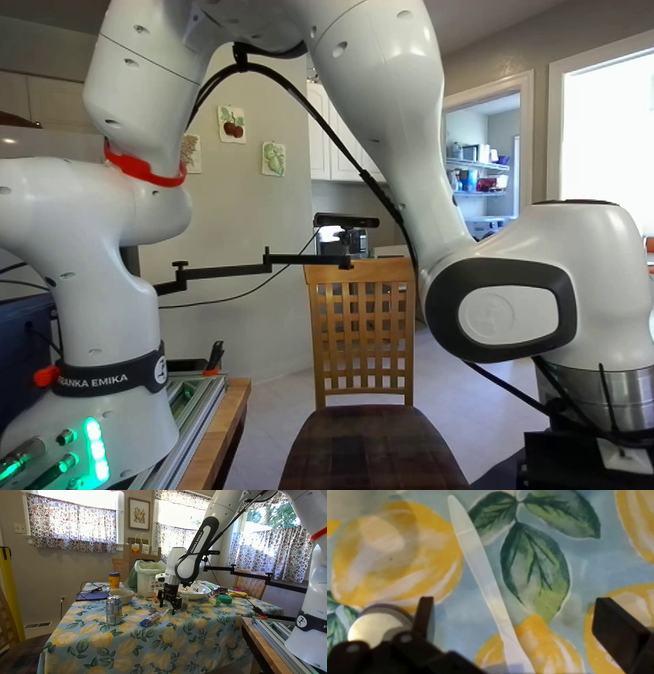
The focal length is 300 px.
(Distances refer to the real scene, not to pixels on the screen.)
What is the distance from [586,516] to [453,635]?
10.1cm

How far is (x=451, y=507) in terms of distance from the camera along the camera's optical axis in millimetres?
155

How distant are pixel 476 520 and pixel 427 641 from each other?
3.05 inches

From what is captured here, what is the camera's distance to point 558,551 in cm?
16.4

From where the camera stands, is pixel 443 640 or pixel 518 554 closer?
pixel 518 554

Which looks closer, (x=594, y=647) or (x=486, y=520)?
(x=486, y=520)

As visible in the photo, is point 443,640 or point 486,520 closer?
point 486,520

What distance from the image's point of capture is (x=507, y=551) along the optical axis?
0.538ft

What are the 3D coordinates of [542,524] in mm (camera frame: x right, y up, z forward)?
(27, 30, 158)

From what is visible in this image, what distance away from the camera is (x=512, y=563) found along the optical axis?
16.7 cm

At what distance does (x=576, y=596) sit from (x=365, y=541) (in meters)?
0.12

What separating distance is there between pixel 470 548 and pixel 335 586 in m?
0.09

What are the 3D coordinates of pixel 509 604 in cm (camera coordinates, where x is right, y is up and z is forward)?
(1.0, -1.3, 17.6)

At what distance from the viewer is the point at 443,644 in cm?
9.7

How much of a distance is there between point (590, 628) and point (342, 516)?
0.14 m

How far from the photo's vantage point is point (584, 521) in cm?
15.7

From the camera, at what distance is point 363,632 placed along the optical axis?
0.559 ft

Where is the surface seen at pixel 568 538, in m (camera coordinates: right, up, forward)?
(0.041, 0.023, 0.161)

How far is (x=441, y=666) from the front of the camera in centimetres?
8.9

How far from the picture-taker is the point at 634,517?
0.16 metres

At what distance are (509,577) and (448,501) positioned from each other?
0.05 meters
